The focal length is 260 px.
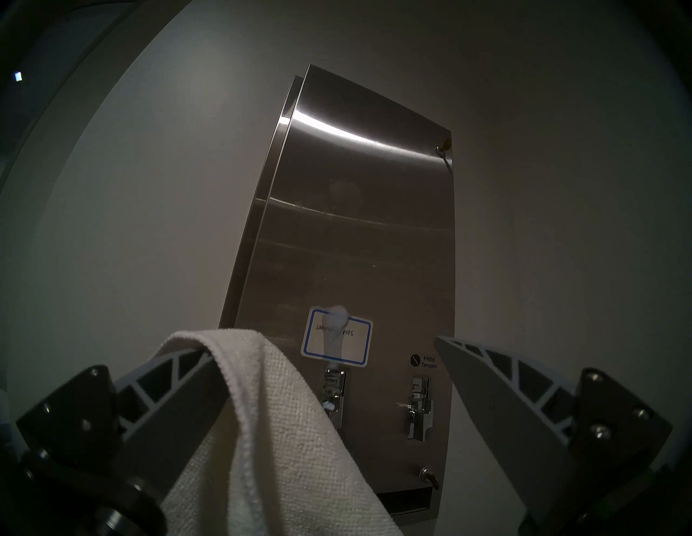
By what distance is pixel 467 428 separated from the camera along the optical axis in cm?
42.0

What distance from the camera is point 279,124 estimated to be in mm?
377

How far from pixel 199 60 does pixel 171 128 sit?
6.42 inches

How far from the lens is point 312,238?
1.095ft

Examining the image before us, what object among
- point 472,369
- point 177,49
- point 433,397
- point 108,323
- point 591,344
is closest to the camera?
point 472,369

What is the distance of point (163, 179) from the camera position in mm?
327

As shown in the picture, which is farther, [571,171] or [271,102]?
[571,171]

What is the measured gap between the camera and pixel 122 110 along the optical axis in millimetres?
321

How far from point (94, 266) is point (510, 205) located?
819 millimetres

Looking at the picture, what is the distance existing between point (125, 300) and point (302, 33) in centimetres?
61.6

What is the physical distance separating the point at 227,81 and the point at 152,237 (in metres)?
0.299

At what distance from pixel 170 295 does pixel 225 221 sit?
0.119 meters

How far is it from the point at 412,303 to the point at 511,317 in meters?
0.309

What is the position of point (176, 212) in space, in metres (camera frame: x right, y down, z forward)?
(-0.223, -0.074, 0.325)

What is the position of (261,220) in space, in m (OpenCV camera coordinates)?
(-0.101, -0.060, 0.314)

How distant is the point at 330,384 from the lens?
299mm

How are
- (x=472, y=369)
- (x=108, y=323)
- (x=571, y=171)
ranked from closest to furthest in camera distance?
(x=472, y=369), (x=108, y=323), (x=571, y=171)

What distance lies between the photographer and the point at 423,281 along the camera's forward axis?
0.384 meters

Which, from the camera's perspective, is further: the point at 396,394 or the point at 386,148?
the point at 386,148

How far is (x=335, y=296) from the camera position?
32.7cm

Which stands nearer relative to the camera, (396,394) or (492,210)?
(396,394)

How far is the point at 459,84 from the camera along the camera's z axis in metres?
0.681

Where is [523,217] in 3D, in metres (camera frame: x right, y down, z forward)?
(0.443, -0.129, 0.614)
